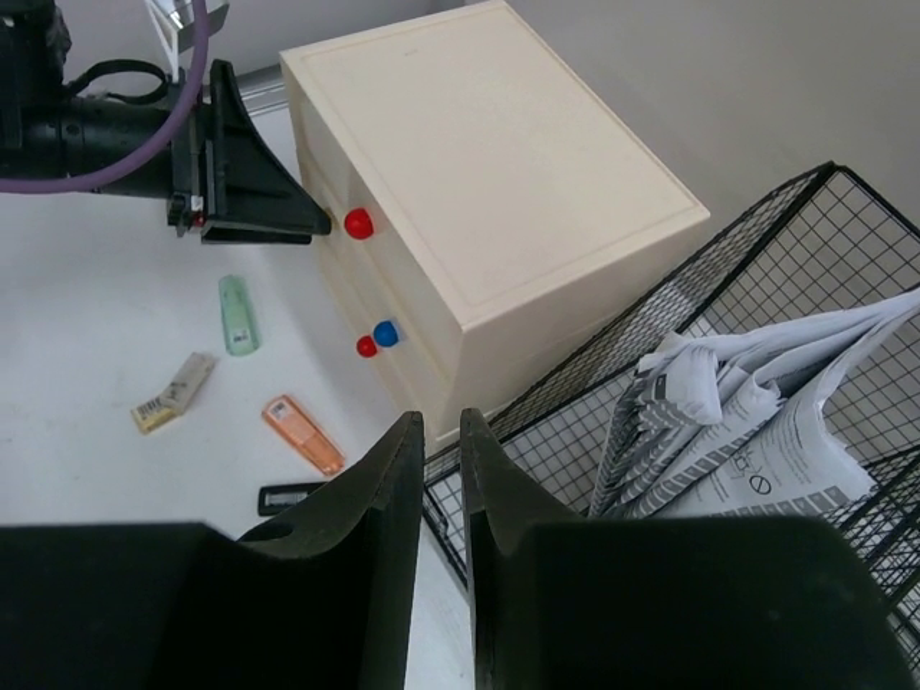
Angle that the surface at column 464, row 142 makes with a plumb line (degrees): 89 deg
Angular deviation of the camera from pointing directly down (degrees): 29 deg
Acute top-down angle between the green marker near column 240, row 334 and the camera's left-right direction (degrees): 70 deg
